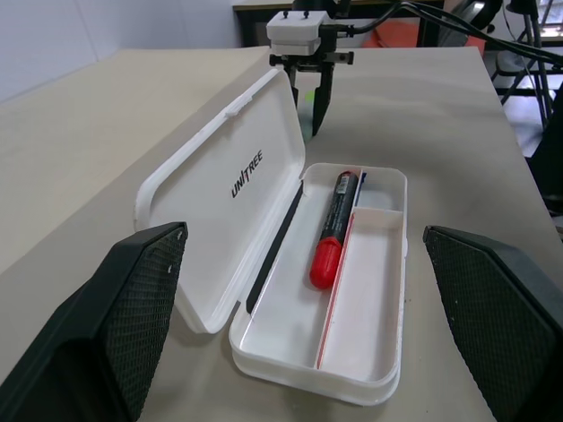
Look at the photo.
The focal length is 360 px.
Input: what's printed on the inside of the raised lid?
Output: UNITREE
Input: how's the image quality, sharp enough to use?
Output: Yes, it's reasonably sharp and evenly lit, though a bit grainy and low-res.
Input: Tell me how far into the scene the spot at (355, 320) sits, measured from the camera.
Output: 0.185 m.
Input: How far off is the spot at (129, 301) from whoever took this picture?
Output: 0.065 m.
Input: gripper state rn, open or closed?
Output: open
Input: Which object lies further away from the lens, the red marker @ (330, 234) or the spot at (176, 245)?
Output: The red marker @ (330, 234).
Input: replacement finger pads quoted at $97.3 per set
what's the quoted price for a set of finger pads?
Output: $97.3
